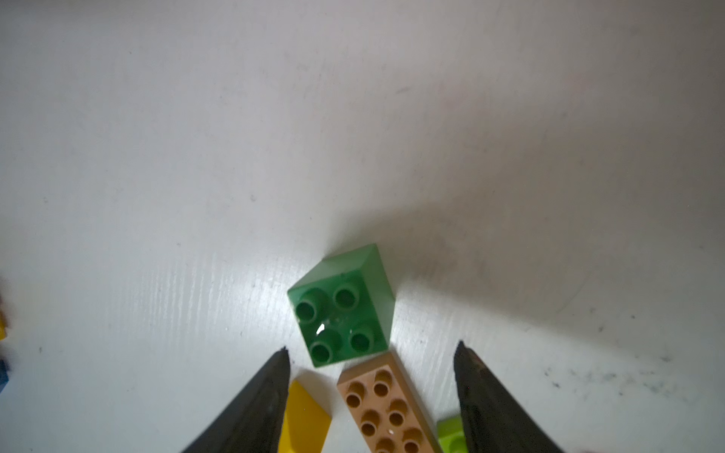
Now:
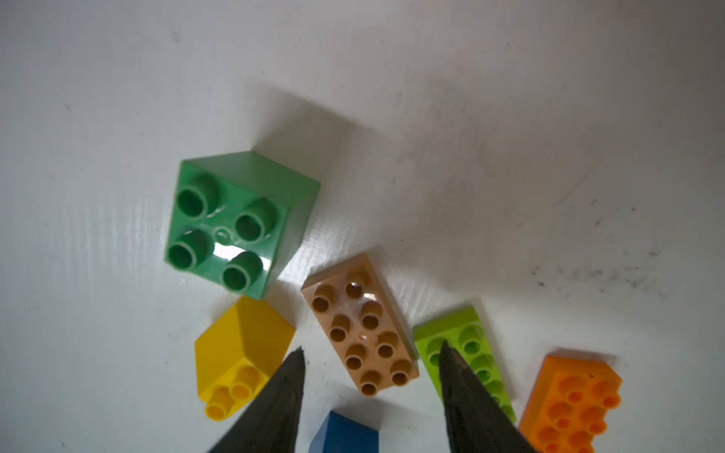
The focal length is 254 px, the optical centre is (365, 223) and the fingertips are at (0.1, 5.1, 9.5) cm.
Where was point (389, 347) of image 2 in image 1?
[414, 444]
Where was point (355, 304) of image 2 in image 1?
[383, 400]
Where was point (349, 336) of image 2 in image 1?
[378, 431]
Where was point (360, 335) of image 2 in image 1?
[387, 430]
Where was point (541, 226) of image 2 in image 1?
[546, 330]
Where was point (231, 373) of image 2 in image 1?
out of view
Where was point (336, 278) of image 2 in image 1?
[366, 377]
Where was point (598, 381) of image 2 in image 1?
out of view
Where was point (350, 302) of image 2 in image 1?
[378, 399]
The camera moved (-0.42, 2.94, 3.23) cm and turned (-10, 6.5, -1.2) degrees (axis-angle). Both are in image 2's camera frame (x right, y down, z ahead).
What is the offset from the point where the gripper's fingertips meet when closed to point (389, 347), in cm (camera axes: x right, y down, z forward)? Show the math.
Match in image 1: (414, 444)
Lens distortion: small, but non-square pixels can throw off triangulation
Estimated depth ~ 12.6 cm
Right of the camera ~ 1.2 cm
Down from the camera ~ 5.7 cm
Offset = (right, down, depth) - fingertips = (1.2, 5.7, 12.6) - (0.1, 5.1, 9.5) = (1.1, 0.6, 3.1) cm
Is that point where the fingertips would close? no
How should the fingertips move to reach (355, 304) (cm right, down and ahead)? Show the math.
Match in image 1: (383, 400)
Lens distortion: small, but non-square pixels can throw off triangulation
Estimated depth ~ 12.1 cm
Right of the camera ~ -0.5 cm
Down from the camera ~ 3.6 cm
Offset = (right, down, depth) - fingertips = (-0.5, 3.6, 12.1) - (0.1, 5.1, 9.5) = (-0.6, -1.5, 2.6) cm
Is that point where the fingertips would close? no
